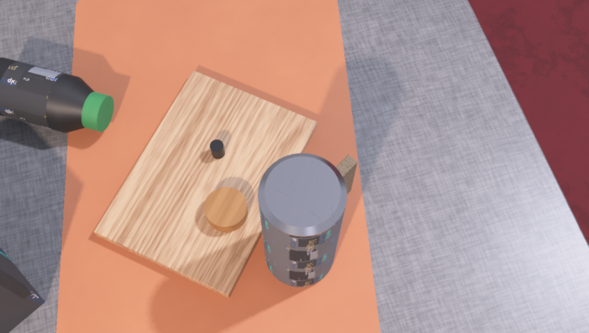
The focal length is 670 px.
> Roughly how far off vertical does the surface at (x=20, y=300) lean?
0 deg
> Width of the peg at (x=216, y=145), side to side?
11 mm
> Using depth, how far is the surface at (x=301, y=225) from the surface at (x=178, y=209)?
164 mm
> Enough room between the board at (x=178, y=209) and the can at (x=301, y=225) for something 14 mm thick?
no
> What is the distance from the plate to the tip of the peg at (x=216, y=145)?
14 mm
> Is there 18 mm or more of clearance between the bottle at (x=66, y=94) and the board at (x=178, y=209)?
yes
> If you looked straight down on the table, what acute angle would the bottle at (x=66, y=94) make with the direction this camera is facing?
75 deg
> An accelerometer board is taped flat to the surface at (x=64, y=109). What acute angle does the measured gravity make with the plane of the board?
45 deg
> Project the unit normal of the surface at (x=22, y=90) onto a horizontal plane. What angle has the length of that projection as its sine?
20 deg
